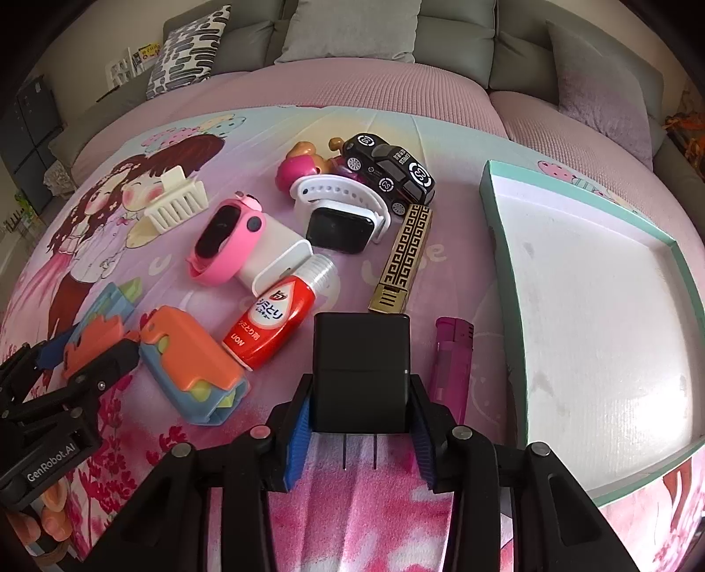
The point at (317,440) and the magenta lighter seen at (454,365): distance (centimetres)? Format: JSON
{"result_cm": 7.2}

In terms of distance from the camera, does the point at (224,293) exceed the point at (382,104)? Format: JSON
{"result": false}

The point at (289,506) is how far from the point at (488,326) (centimetres)? Format: JSON
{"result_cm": 13.8}

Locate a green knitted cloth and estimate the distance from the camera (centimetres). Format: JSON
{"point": null, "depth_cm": null}

depth from camera for the red Lion bottle
In centimetres, please. Format: JSON
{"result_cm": 12.7}

Do you see a black toy car anywhere? Format: JSON
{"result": true}

